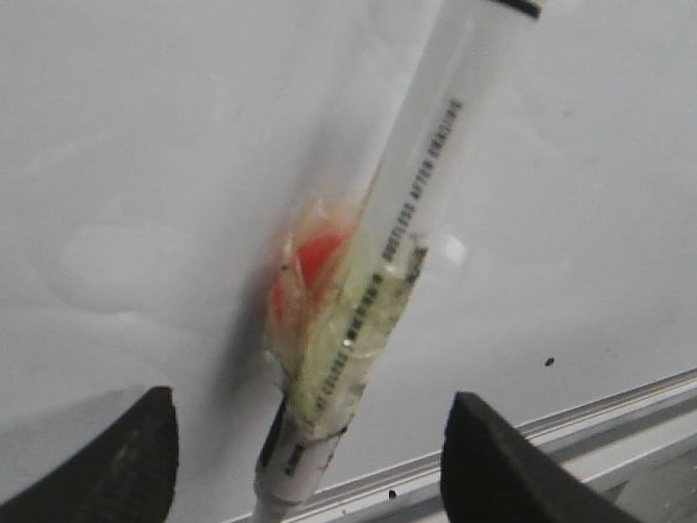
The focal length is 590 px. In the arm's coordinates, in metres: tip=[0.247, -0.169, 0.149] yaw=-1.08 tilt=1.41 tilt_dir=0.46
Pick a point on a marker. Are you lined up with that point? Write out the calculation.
Marker: pixel (351, 268)
Spot straight below the gripper: (309, 444)
Gap right in the picture ≈ -0.001 m
Gap up in the picture ≈ 0.012 m
Picture right, in the arm's axes = (cos(yaw), sin(yaw)) = (cos(-1.08), sin(-1.08)) = (0.471, -0.882)
Picture up, in the arm's axes = (-sin(yaw), cos(yaw)) = (0.882, 0.471)
Move = gap right × picture right + gap up × picture up = -0.001 × (0.471, -0.882) + 0.012 × (0.882, 0.471) = (0.010, 0.007) m
Goal = tip + move = (0.247, -0.169) + (0.010, 0.007) = (0.257, -0.162) m
Length of the move = √(0.010² + 0.007²) = 0.012 m
Lined up (within 0.02 m)? 0.012 < 0.02, so yes
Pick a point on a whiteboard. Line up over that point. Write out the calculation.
Whiteboard: pixel (130, 148)
Spot straight below the gripper: (309, 444)
Gap right in the picture ≈ -0.042 m
Gap up in the picture ≈ 0.007 m
Picture right, in the arm's axes = (cos(yaw), sin(yaw)) = (cos(-1.08), sin(-1.08)) = (0.471, -0.882)
Picture up, in the arm's axes = (-sin(yaw), cos(yaw)) = (0.882, 0.471)
Move = gap right × picture right + gap up × picture up = -0.042 × (0.471, -0.882) + 0.007 × (0.882, 0.471) = (-0.014, 0.040) m
Goal = tip + move = (0.247, -0.169) + (-0.014, 0.040) = (0.233, -0.129) m
Length of the move = √((-0.014)² + 0.040²) = 0.042 m
Lined up before moving (within 0.02 m)? 0.042 ≥ 0.02, so no
